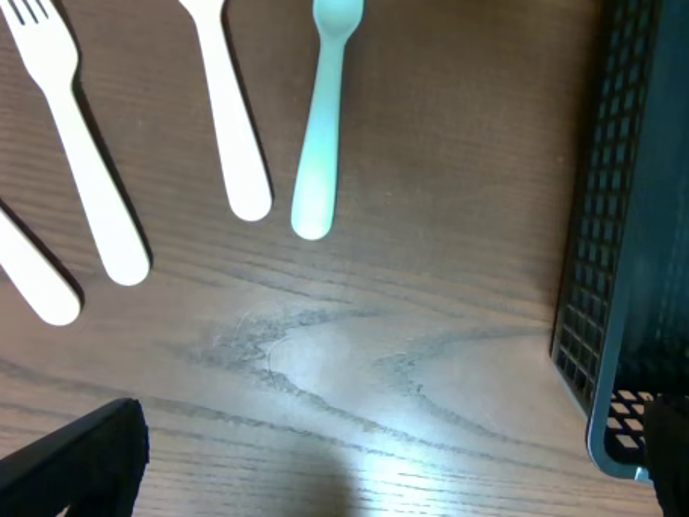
the way the white spoon located at x=41, y=284 has to move sideways to be horizontally centred in the shot: right.
In the image, the sideways direction away from the fork located at x=38, y=27 for the gripper is right.
Gripper direction (vertical, image) to get away from the fork located at x=38, y=27: down.
The white spoon located at x=41, y=284 is the target; the vertical direction the fork located at x=38, y=27 needs to travel in the image is down.
